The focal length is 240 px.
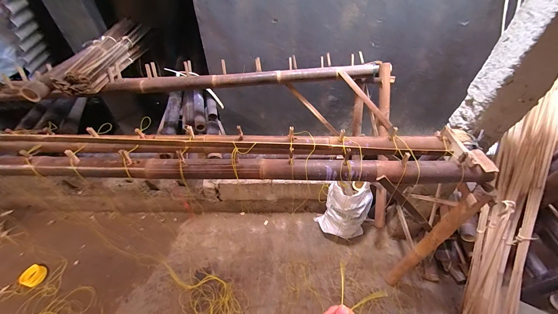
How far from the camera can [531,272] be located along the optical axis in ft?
4.01

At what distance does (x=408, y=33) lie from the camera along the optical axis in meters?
1.27

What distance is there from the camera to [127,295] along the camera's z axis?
132.2 cm

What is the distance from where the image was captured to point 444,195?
4.005ft

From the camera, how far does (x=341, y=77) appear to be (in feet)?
4.02

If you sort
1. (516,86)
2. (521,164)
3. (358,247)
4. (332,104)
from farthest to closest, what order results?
(332,104), (358,247), (521,164), (516,86)

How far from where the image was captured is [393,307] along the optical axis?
4.108 ft

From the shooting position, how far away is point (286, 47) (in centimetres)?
139.8

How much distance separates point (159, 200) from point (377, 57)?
1.62 metres

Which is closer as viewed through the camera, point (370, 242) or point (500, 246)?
point (500, 246)

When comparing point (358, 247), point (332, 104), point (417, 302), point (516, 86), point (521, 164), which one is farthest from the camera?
point (332, 104)

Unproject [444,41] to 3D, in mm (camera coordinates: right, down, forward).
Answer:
(909, -636, 1315)

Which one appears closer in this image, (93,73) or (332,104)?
(93,73)

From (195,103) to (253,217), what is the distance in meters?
0.87

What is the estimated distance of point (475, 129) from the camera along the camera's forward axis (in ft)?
3.06

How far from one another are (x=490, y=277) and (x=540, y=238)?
12.01 inches

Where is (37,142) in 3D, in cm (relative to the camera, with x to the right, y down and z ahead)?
(-86.7, -5.1, 85.9)

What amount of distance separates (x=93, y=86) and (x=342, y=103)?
144.0 cm

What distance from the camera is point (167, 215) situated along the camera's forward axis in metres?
1.63

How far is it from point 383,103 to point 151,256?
5.182 feet

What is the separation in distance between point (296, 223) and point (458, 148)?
1.05 metres

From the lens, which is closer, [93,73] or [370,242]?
[93,73]

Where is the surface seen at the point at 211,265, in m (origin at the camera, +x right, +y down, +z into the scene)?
(-0.412, 0.663, 1.466)
